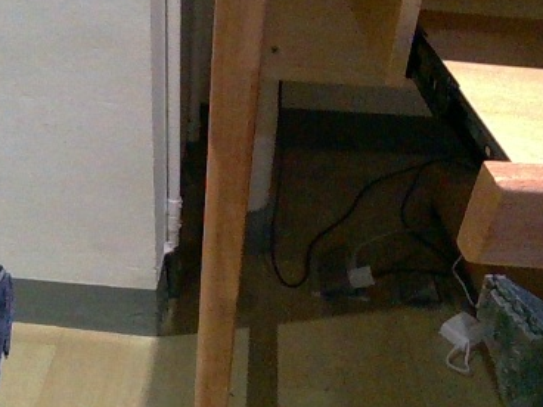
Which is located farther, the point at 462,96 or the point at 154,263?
the point at 154,263

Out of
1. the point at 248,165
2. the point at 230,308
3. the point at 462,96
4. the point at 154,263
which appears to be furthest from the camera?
the point at 154,263

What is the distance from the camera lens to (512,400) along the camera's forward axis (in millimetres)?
99

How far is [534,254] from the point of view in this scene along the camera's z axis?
0.286 meters

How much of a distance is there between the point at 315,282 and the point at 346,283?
60mm

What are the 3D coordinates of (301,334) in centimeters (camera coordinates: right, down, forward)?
(5.0, 22.9, 107.1)

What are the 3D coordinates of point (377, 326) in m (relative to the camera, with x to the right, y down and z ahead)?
(0.187, 0.221, 1.111)

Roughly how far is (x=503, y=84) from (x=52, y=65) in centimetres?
55.4

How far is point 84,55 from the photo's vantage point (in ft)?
2.381

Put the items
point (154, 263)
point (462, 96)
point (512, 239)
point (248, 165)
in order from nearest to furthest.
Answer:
point (512, 239)
point (462, 96)
point (248, 165)
point (154, 263)

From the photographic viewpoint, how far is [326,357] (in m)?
1.035

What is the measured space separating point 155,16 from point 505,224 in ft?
1.842

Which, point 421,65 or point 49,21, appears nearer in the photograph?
point 421,65

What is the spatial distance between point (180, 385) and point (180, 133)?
0.403 metres

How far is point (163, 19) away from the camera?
0.736 m

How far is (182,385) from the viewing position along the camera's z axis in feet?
3.111

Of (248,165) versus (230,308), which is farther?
(230,308)

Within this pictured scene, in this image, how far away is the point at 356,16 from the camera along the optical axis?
0.461m

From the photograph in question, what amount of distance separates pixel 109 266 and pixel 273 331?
32.2 cm

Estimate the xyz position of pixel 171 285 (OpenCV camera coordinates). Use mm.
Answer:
(-176, 144, 1034)

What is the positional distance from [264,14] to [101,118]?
422 millimetres

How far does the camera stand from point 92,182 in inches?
32.83

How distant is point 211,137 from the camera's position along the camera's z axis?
0.486 metres
